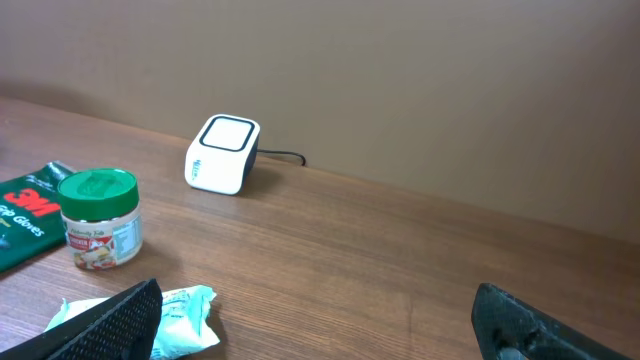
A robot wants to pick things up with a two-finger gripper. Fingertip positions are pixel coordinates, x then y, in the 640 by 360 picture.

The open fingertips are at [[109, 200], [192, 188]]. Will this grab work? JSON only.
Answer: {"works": false, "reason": "finger_hits_object"}

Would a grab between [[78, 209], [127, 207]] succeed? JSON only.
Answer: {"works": false, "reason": "too_narrow"}

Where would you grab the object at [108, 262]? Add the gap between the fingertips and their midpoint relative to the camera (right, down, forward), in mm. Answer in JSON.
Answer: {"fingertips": [[47, 217], [149, 203]], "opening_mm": 87, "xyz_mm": [-215, 31, 323]}

